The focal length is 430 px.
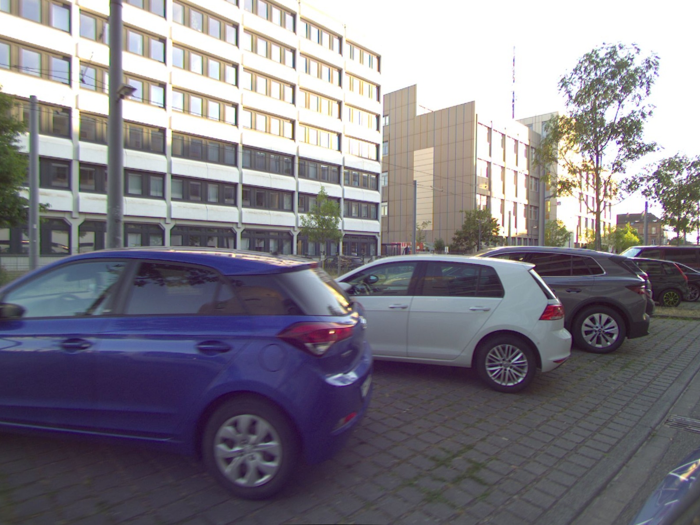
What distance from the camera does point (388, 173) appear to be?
68156 millimetres

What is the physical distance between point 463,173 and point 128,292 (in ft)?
196

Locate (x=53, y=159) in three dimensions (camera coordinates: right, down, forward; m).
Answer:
(-18.41, -6.11, 26.22)

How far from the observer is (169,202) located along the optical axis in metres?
31.3

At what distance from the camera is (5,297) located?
3030mm

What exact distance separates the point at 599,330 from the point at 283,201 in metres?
34.1

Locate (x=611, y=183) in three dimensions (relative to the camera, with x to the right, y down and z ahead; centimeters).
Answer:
(759, -222, 1291)

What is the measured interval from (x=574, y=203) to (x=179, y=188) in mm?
69024

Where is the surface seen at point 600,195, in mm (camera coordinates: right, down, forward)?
(6883, -1771, 12173)

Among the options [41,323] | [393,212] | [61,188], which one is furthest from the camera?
[393,212]

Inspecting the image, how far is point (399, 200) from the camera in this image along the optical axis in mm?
66764

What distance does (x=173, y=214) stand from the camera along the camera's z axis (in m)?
31.3

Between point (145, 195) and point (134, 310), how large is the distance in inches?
1209

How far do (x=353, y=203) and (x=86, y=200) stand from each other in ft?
83.9

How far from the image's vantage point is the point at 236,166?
35.2 meters

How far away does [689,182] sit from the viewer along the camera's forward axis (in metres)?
21.7

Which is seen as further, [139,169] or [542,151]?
[139,169]

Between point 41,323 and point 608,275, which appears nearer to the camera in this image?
point 41,323

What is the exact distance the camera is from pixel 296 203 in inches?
1565

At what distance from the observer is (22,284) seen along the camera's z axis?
2.96 m

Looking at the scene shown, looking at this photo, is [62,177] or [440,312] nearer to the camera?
[440,312]

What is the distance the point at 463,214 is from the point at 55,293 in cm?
5917

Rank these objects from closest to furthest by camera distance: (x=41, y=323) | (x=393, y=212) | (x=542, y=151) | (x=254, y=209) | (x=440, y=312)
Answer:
(x=41, y=323) → (x=440, y=312) → (x=542, y=151) → (x=254, y=209) → (x=393, y=212)
